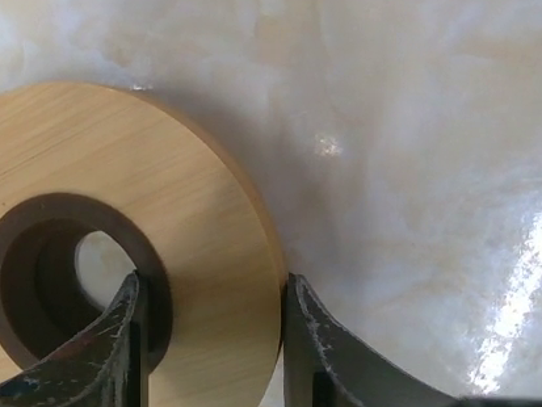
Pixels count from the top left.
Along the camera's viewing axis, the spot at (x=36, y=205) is 14 cm out.
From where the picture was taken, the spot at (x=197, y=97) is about 15 cm away.
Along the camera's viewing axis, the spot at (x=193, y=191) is 13 cm out.
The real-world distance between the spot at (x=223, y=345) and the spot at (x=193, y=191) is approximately 4 cm.
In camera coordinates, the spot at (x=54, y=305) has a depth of 16 cm.
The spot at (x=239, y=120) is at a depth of 15 cm.
